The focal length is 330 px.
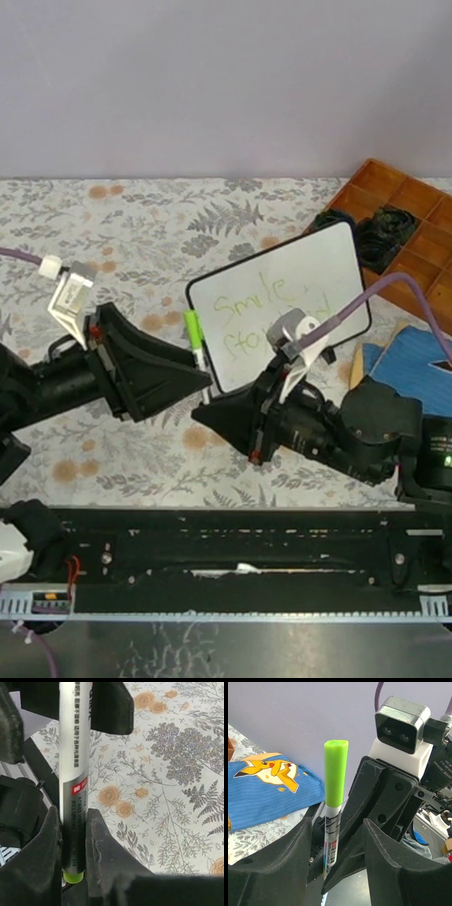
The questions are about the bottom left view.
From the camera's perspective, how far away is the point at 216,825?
18.70 inches

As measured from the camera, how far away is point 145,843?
49.3 cm

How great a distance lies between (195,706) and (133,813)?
0.233 metres

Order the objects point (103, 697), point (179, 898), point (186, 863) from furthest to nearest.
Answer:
point (186, 863)
point (103, 697)
point (179, 898)

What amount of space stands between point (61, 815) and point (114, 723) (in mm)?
40

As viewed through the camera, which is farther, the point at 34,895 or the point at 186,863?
the point at 186,863

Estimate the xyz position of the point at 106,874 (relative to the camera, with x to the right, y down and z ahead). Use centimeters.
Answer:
(-0.1, 1.9, 7.8)

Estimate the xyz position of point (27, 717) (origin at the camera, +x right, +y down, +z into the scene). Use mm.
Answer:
(-194, -174, 722)

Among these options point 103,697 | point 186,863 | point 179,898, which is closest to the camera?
point 179,898

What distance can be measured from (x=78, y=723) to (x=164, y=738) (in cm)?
49.8

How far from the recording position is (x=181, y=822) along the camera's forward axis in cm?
49.2

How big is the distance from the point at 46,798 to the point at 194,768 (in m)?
0.265

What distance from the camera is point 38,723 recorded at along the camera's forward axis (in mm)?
733

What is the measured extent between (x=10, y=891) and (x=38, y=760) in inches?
25.44

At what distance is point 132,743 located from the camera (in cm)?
59.9

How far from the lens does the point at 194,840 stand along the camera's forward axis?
0.473m

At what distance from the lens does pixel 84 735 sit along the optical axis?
0.102m

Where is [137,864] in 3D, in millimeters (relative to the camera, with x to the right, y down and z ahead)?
(6, 18, 86)

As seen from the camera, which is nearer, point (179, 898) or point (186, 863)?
point (179, 898)

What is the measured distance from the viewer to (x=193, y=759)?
54.0 cm

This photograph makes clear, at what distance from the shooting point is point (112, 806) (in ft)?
1.778
